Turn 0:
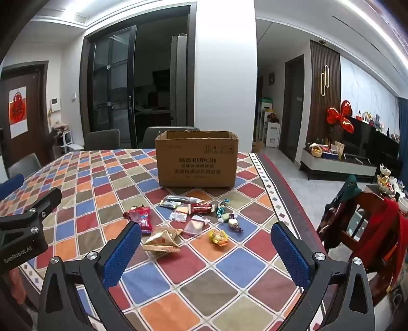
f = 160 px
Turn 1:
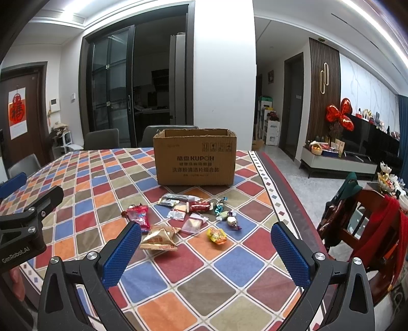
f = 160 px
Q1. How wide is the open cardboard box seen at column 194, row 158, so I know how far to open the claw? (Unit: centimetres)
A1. Around 22.9 cm.

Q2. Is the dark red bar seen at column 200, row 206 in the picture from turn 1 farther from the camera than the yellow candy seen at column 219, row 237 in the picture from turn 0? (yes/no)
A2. Yes.

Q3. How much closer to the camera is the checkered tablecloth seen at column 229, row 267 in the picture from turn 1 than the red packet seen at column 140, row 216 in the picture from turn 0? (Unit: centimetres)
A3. 8.9 cm.

